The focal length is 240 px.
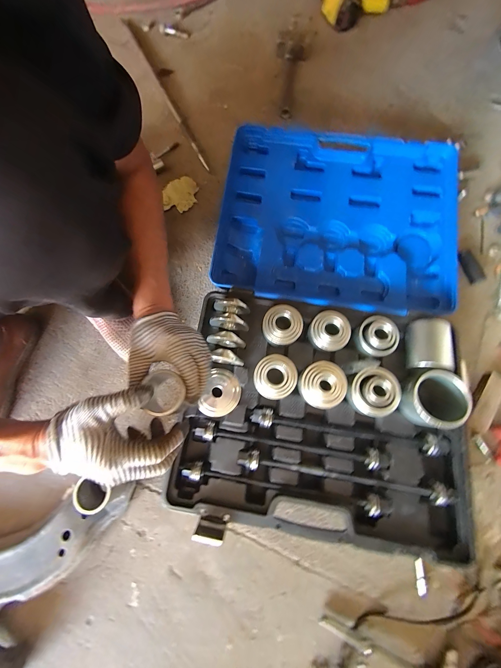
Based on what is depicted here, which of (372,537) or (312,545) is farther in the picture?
(312,545)

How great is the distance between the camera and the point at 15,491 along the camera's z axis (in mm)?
454

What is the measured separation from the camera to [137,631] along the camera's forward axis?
1.280 ft

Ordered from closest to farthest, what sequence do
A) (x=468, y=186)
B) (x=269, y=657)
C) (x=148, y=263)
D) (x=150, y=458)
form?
(x=150, y=458), (x=148, y=263), (x=269, y=657), (x=468, y=186)

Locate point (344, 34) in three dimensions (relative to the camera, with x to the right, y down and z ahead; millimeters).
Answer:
(288, -920, 722)

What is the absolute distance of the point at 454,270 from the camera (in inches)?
18.94

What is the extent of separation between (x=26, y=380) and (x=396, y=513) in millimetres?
734

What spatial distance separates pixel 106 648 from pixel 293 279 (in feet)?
2.400

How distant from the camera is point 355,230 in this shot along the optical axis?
1.742 feet

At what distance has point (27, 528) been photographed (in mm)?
412

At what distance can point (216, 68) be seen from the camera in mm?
690

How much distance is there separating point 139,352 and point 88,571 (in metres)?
0.421

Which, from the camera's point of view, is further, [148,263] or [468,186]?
[468,186]

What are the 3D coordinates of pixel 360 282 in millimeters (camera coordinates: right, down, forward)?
(239, -112, 510)

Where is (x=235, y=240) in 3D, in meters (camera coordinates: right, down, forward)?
(-0.034, -0.212, 0.533)

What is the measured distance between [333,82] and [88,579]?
1301mm

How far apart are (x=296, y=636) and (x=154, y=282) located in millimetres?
614

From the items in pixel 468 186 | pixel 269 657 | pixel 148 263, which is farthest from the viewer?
pixel 468 186

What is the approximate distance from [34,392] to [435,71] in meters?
1.304

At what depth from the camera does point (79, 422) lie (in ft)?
0.812

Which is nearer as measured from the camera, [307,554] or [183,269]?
[307,554]

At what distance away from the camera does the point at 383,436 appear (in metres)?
0.416

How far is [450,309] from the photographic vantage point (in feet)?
1.493
